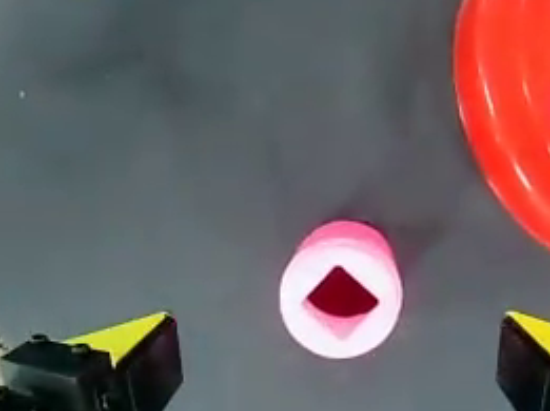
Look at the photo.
[request] Is the pink cylinder located at <340, 289> more distant from the camera than 9 inches?
A. Yes B. No
[reply] B.
[request] How long would a straight line from the pink cylinder located at <340, 289> to pixel <435, 302> be?
A. 2.5 inches B. 5.5 inches
[reply] A.
[request] Pixel <542, 403> is how far from the camera?
A. 18.0 inches B. 5.3 inches C. 9.7 inches D. 2.9 inches
[reply] D.
